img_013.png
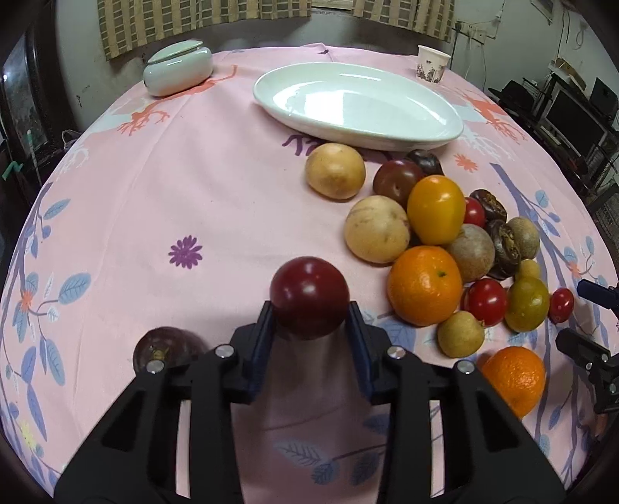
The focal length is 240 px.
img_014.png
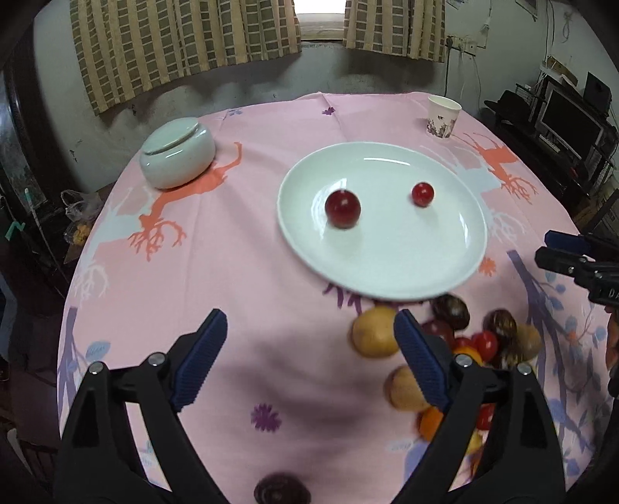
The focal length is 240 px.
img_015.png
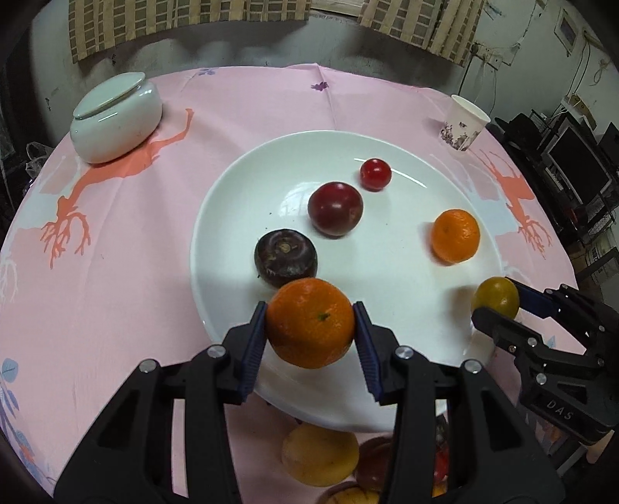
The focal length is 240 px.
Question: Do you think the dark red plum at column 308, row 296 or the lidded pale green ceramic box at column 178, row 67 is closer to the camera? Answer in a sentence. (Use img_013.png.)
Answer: Comparing how far the dark red plum at column 308, row 296 and the lidded pale green ceramic box at column 178, row 67 are from the camera, the nearer is the dark red plum.

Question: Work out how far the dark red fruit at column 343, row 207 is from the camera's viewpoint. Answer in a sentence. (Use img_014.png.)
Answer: Judging by eye, the dark red fruit at column 343, row 207 is 24.7 centimetres from the camera.

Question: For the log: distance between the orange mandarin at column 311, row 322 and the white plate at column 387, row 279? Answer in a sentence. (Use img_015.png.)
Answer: distance from the orange mandarin at column 311, row 322 to the white plate at column 387, row 279 is roughly 10.0 centimetres

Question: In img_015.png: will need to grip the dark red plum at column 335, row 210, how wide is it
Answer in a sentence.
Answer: The dark red plum at column 335, row 210 is approximately 4.2 centimetres in width.

